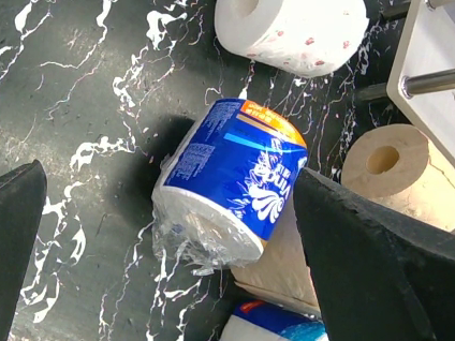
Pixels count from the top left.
To place the white roll at (284, 15) at the tan roll at (395, 166), the robot would have to move it horizontally to the right in the image.
The vertical direction in the picture that takes the white roll at (284, 15) to the tan roll at (395, 166) is down.
